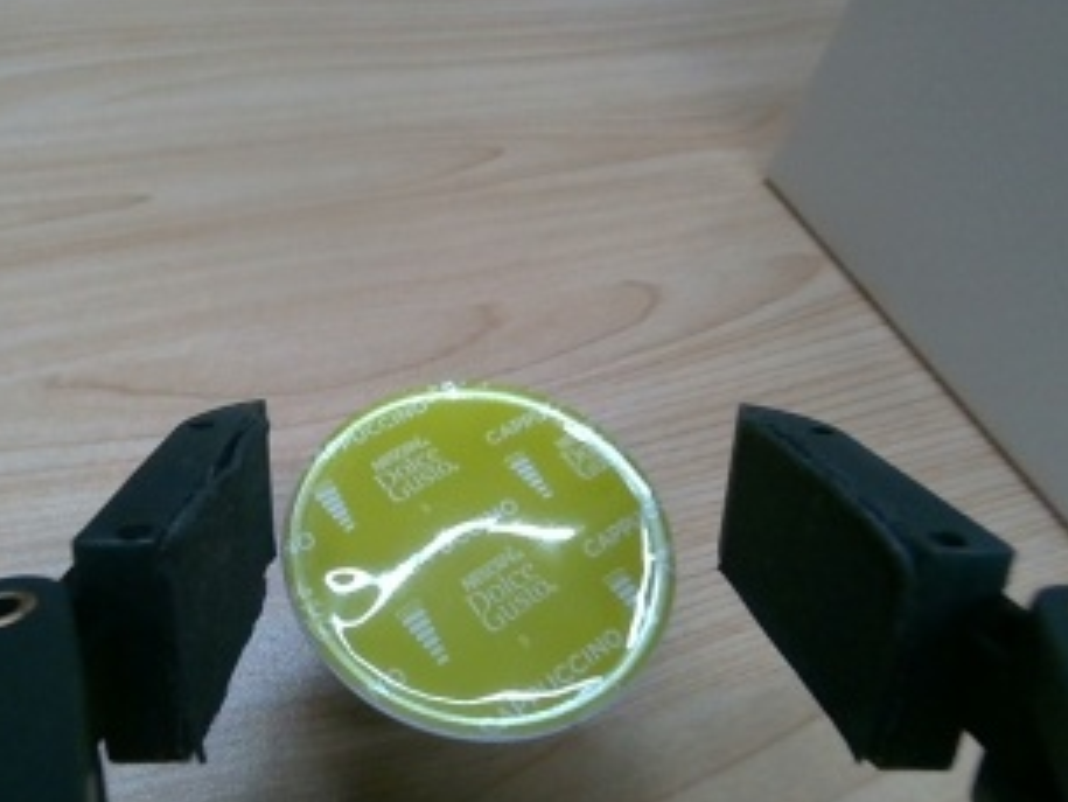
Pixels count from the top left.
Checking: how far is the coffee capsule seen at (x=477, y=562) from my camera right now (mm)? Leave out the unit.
88
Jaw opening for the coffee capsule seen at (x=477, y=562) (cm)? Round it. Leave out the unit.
4
